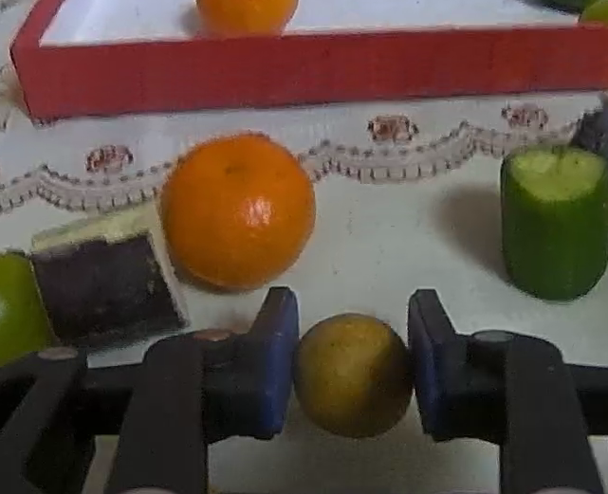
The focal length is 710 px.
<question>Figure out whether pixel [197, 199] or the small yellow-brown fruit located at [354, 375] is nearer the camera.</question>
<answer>The small yellow-brown fruit located at [354, 375], I think.</answer>
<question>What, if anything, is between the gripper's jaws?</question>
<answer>A small, round, yellow-brown object that looks like a fruit is between the jaws.</answer>
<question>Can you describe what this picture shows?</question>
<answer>A black gripper is over a pale, patterned cloth with an orange fruit, a cut green vegetable piece, a dark block-like item with pale edges and a red-sided tray around it.</answer>
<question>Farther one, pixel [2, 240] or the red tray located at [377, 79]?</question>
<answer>The red tray located at [377, 79].</answer>
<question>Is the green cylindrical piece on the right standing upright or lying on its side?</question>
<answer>It is standing upright, with its pale cut end facing up.</answer>
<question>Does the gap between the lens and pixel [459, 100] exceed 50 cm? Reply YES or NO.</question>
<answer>NO</answer>
